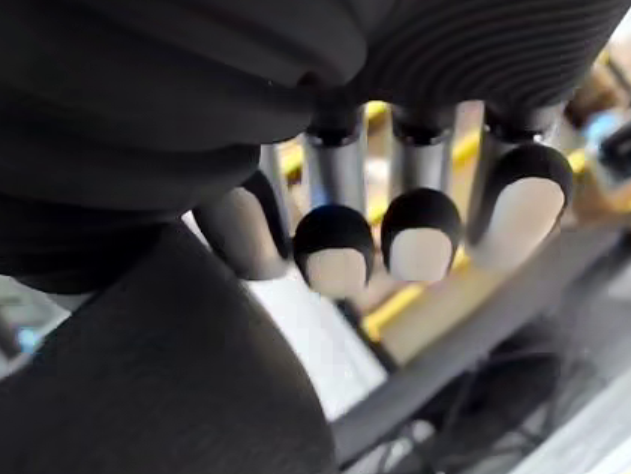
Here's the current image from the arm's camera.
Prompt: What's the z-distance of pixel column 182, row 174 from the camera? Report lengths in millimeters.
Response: 66 millimeters

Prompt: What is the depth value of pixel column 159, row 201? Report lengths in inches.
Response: 2.7 inches

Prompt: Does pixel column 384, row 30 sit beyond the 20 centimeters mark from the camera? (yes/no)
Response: no

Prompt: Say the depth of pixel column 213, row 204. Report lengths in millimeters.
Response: 100 millimeters

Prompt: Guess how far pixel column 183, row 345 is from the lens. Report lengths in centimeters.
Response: 7.3 centimeters

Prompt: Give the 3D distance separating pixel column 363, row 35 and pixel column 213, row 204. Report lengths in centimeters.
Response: 5.0 centimeters

